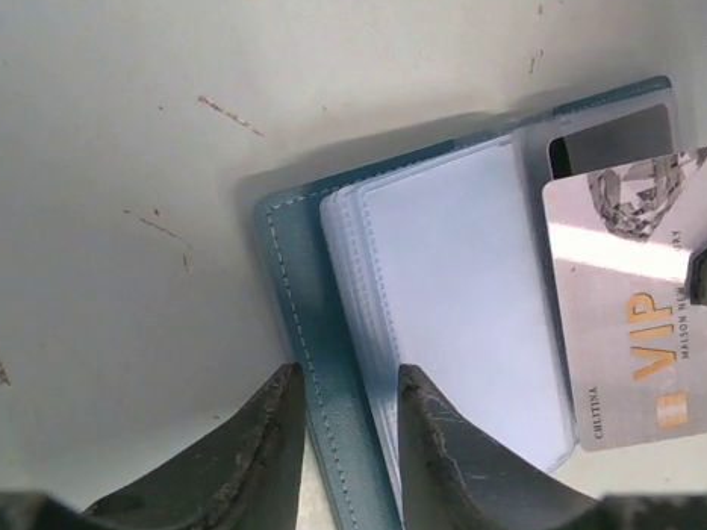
Depth-wise, of the point at (x=660, y=462) and the point at (x=8, y=402), the nearer is the point at (x=8, y=402).
Depth-wise, of the point at (x=492, y=249) and the point at (x=183, y=497), the nearer is the point at (x=183, y=497).
Depth-wise, of the point at (x=29, y=333) and the point at (x=246, y=300), the nearer is the point at (x=29, y=333).
Seen from the camera, the point at (x=362, y=259) lies at a depth of 0.15 m.
